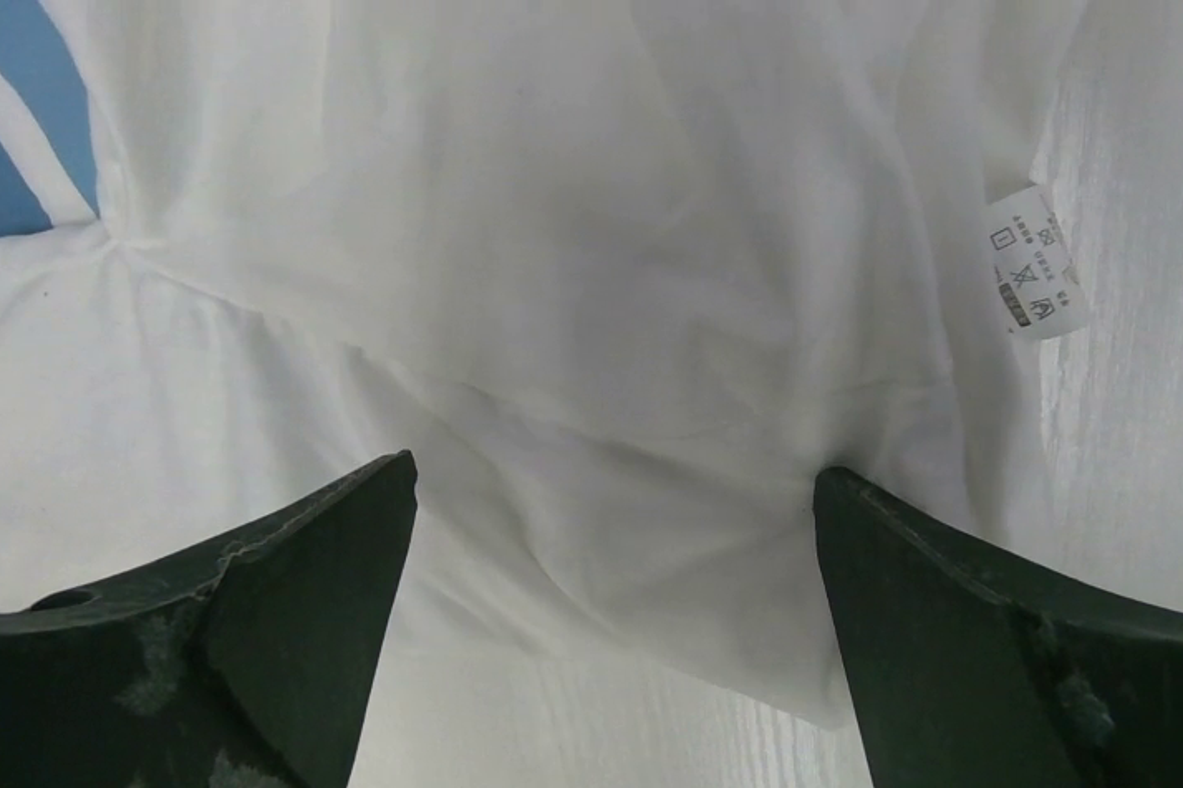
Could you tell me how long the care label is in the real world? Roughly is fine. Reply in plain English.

The overall length of the care label works out to 26mm.

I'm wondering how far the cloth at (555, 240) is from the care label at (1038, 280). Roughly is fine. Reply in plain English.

The cloth at (555, 240) lies at a distance from the care label at (1038, 280) of about 90mm.

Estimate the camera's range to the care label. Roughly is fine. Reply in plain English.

From the lens, the care label is about 127mm away.

